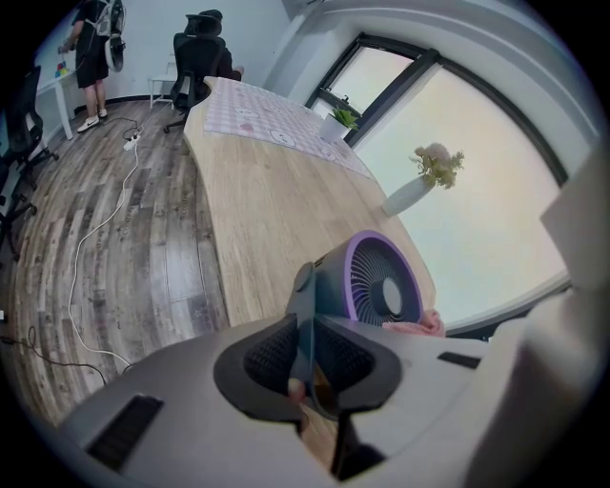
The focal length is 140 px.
> Estimate the distance that separates point 344,312 and point 292,254. [centimeters] Round it. Answer in a sentence.
Between point 344,312 and point 292,254, the distance is 11 cm.
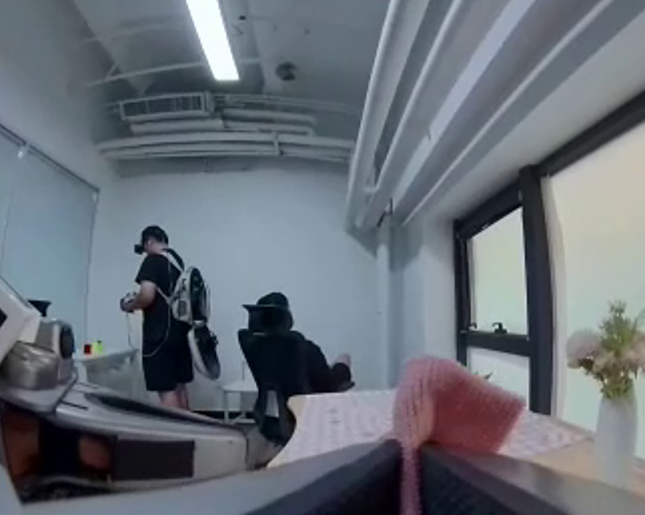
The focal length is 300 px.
> Estimate the distance that separates point 253,361 and point 575,123. [centimeters] Round it. Answer in a sentence.
Between point 253,361 and point 575,123, the distance is 207 cm.
